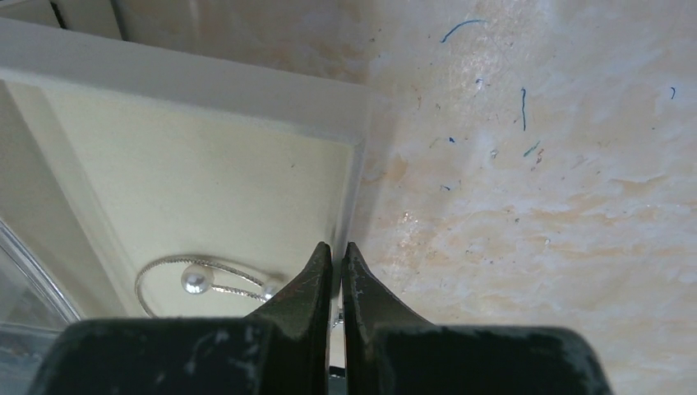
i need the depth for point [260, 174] That's 13.5cm.
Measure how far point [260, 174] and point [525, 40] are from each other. Straight line: 13.4cm.
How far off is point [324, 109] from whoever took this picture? 10.6cm, roughly.
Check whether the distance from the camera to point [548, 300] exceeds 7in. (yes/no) Yes.
